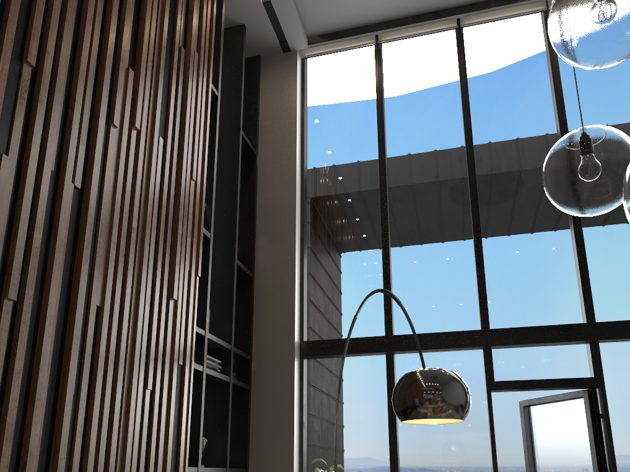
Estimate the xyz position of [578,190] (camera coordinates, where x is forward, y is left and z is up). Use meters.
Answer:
(1.44, -0.68, 0.11)

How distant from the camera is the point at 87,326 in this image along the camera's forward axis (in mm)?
2572

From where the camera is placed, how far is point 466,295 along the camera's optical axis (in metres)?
5.01

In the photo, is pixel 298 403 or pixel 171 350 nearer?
pixel 171 350

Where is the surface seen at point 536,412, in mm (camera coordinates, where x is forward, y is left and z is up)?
(4912, -2086, -1651)

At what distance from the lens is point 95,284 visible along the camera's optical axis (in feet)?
8.77

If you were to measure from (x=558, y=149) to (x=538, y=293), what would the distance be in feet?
12.1

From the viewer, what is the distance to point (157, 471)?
292 centimetres

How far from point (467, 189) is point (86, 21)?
3.69 metres

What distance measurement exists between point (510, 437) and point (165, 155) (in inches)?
777

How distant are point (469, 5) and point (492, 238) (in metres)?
2.52

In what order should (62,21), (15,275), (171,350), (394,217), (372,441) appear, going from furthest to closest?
(394,217), (372,441), (171,350), (62,21), (15,275)

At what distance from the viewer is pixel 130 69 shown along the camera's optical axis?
10.8 ft

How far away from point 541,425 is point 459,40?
3.97 metres

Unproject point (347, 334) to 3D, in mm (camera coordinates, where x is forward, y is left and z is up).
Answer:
(5144, -311, -939)

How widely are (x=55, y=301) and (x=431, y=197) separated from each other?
12.9 ft

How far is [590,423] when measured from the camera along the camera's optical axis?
14.0ft

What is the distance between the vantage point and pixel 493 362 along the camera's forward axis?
4696 mm

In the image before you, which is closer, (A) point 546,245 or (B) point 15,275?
(B) point 15,275

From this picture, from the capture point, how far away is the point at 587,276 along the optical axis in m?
4.70

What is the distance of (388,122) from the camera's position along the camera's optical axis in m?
5.98

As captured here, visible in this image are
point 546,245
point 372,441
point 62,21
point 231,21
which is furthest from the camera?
point 231,21

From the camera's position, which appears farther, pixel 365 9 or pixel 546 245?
pixel 365 9
